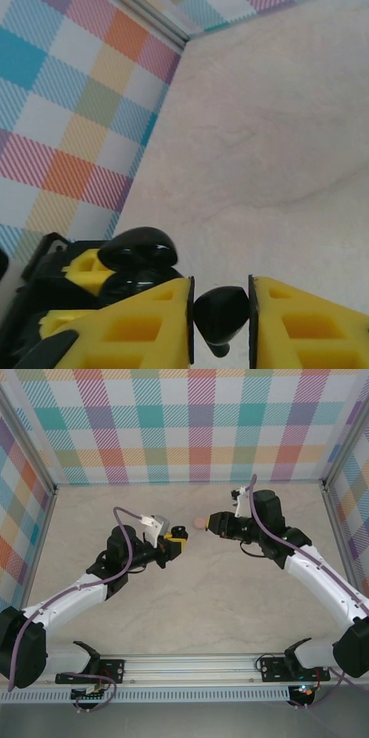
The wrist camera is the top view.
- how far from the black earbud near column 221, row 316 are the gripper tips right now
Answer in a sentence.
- The gap between the jaw tips and the black earbud near column 221, row 316 is about 0.6 cm.
